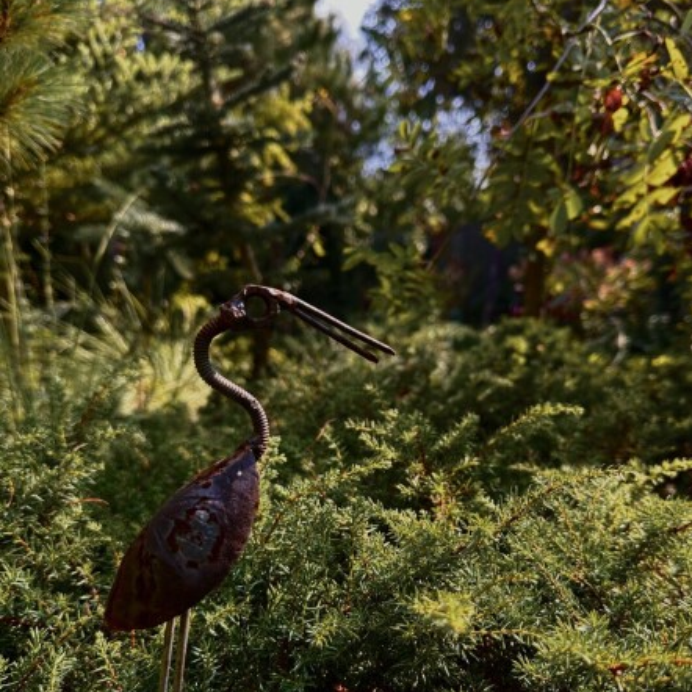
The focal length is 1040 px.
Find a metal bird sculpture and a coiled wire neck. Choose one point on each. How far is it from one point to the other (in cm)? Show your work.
Metal bird sculpture: at (204, 529), depth ~ 73.1 cm
Coiled wire neck: at (221, 381), depth ~ 79.7 cm
Gap across the image ~ 10.7 cm
Depth gap = 79.7 - 73.1 = 6.6 cm
Distance = sqrt(gap across the image**2 + depth gap**2) = sqrt(10.7**2 + 6.6**2) = 12.6 cm
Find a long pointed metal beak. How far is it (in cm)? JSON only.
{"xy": [320, 321], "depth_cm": 86.0}
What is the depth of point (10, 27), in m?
1.109
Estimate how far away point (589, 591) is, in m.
0.959
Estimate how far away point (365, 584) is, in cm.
93.0
